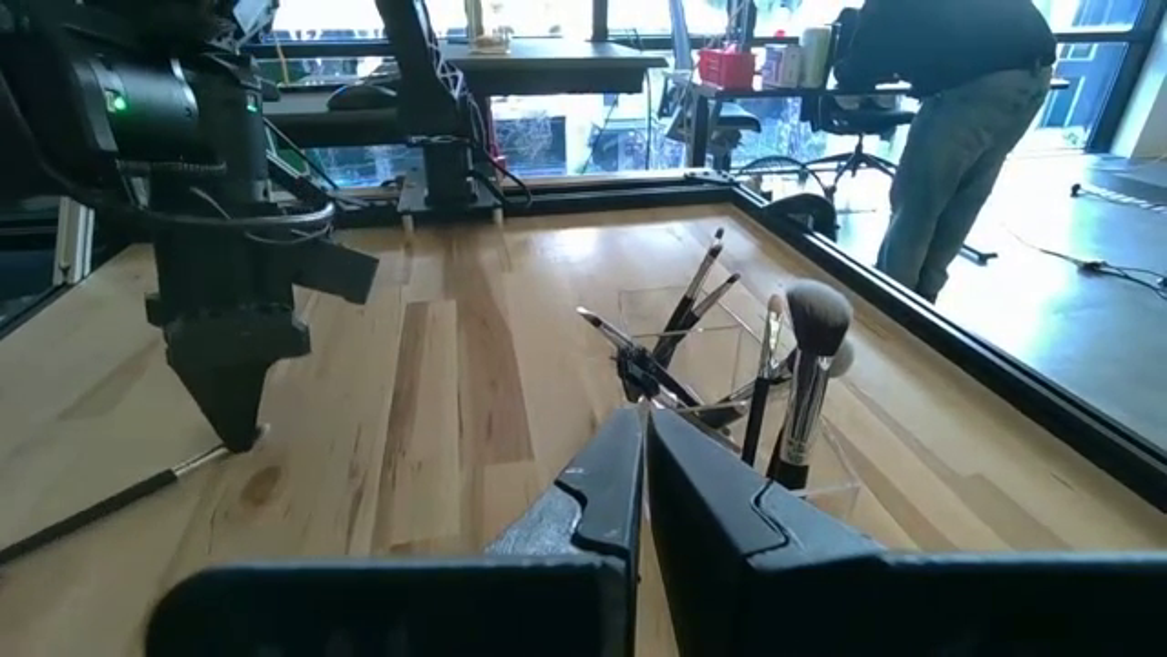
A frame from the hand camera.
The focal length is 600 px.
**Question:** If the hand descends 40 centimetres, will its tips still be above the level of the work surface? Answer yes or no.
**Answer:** no

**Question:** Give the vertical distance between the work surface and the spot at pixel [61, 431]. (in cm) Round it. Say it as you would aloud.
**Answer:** zero centimetres

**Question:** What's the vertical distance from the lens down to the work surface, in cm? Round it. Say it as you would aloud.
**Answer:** twenty-four centimetres

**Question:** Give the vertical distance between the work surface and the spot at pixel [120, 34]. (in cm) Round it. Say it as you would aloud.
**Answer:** twenty-three centimetres

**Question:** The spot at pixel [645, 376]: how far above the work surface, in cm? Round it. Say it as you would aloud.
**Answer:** eleven centimetres

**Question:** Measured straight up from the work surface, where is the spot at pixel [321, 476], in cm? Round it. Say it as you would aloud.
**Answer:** zero centimetres

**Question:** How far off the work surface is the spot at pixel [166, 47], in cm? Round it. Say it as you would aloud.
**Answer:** twenty-two centimetres

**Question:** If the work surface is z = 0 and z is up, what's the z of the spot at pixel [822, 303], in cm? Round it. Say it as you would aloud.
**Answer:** fourteen centimetres

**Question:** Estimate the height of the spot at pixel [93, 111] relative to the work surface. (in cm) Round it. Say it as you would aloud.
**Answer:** twenty centimetres

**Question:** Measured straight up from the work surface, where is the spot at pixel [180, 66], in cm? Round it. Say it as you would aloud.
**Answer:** twenty-one centimetres

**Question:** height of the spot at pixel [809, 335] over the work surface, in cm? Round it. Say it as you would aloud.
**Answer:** thirteen centimetres

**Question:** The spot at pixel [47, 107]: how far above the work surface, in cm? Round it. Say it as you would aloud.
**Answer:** twenty-one centimetres

